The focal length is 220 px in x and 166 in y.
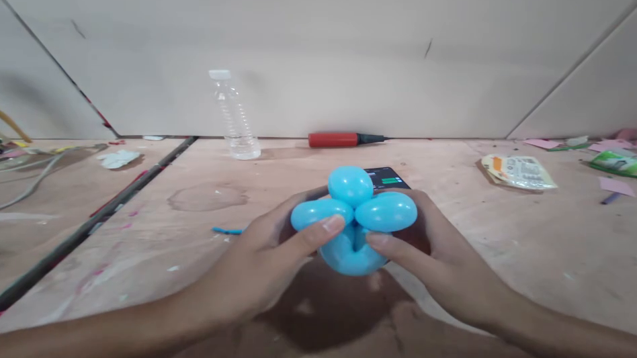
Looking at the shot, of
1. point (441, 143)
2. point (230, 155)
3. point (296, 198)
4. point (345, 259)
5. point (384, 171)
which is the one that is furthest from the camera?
point (441, 143)

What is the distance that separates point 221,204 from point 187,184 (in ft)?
0.33

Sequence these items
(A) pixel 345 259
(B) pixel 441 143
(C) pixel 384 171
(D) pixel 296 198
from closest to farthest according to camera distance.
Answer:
(A) pixel 345 259 < (D) pixel 296 198 < (C) pixel 384 171 < (B) pixel 441 143

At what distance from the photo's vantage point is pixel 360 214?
0.18m

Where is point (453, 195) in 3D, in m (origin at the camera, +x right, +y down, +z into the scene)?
(0.255, 0.041, 0.394)

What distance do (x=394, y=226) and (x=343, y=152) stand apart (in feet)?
1.24

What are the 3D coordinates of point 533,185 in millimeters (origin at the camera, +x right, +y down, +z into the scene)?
(427, 17, 398)

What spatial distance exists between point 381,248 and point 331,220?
0.05 metres

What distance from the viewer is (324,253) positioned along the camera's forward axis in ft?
0.60

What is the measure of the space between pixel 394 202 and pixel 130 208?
40.2 cm

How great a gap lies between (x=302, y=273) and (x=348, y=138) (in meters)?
0.39

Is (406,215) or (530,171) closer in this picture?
(406,215)

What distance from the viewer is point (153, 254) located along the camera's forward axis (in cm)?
29.6

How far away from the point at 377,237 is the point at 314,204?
6.2 centimetres

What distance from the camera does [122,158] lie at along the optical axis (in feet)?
1.57

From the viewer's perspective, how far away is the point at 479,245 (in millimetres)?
302

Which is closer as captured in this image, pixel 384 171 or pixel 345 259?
pixel 345 259

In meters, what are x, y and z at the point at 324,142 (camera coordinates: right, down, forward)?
(0.016, -0.122, 0.527)

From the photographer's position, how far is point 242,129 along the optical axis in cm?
44.2

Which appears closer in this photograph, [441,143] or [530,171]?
[530,171]

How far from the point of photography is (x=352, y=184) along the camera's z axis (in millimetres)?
199

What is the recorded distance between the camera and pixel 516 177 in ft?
1.43

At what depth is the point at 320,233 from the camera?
160 mm
